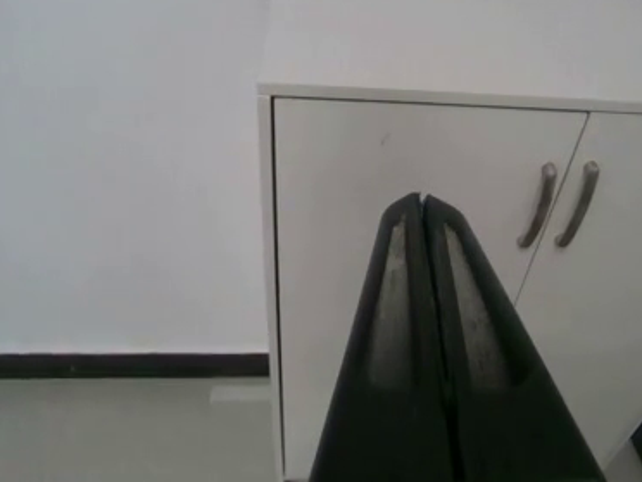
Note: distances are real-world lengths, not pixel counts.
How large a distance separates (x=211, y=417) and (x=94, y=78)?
0.53 metres

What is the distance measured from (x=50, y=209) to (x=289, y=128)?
1.559 ft

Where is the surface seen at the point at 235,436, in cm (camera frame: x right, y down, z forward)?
(-12.7, 29.4, 87.6)

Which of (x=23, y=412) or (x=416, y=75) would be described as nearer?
(x=416, y=75)

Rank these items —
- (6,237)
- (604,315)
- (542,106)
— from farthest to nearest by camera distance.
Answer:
(6,237)
(604,315)
(542,106)

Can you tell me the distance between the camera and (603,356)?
21.69 inches

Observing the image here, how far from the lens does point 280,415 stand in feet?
1.93

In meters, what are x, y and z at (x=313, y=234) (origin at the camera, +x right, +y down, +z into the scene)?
(-0.005, -0.005, 0.417)

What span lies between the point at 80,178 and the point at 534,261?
51.7 cm

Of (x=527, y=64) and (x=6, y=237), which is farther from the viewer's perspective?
(x=6, y=237)

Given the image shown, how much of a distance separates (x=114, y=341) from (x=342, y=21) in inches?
25.48

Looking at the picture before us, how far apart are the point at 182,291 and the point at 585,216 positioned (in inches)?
22.27

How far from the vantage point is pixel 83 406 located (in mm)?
904

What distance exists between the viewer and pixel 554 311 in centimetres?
49.7

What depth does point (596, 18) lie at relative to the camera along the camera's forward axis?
465mm

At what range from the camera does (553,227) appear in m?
0.42

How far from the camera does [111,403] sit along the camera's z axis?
35.78 inches

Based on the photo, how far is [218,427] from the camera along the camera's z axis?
34.81 inches

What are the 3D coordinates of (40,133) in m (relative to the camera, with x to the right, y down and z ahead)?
(-0.303, -0.117, 0.649)

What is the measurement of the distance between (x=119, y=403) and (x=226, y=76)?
56.1cm

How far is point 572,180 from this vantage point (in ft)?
1.29

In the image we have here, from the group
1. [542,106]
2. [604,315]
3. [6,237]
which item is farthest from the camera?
[6,237]

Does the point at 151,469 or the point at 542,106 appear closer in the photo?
the point at 542,106
